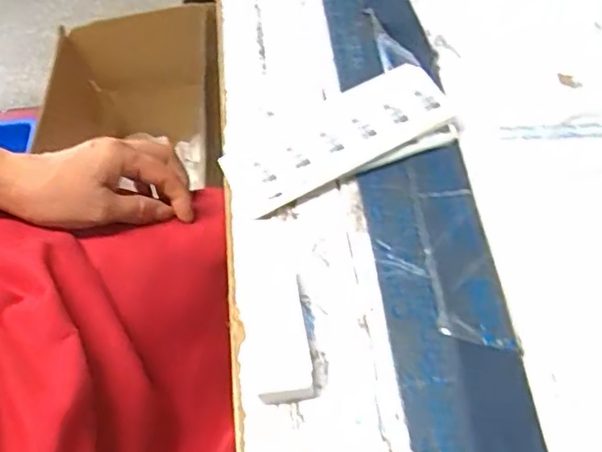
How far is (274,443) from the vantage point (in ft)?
1.01

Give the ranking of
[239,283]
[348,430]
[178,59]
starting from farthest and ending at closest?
1. [178,59]
2. [239,283]
3. [348,430]

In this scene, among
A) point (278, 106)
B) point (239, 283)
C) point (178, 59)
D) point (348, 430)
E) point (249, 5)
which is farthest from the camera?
point (178, 59)

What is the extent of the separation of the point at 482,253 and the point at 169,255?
0.776 feet

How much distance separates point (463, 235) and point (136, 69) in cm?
106.4

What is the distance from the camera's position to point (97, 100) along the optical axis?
1.19 meters

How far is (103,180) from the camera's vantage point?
0.41 meters

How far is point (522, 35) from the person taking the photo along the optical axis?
18.09 inches

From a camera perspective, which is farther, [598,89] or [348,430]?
[598,89]

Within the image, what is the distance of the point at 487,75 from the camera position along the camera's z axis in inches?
17.24

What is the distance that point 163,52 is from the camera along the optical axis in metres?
1.19

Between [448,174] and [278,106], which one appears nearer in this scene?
[448,174]

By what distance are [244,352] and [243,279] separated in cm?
4.9

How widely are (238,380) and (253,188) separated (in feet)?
0.42

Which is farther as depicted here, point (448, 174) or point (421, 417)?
point (448, 174)

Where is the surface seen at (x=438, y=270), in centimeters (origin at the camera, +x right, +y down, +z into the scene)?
(8.5, 2.8, 35.3)

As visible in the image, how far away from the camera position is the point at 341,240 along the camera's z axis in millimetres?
373

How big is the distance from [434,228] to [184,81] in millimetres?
1018

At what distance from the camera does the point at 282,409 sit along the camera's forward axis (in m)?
0.32

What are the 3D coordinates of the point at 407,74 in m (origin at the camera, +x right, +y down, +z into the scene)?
(0.078, -0.111, 0.418)

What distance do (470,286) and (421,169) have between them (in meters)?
0.09

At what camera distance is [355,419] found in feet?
1.02

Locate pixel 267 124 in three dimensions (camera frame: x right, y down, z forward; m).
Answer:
(-0.025, -0.077, 0.430)
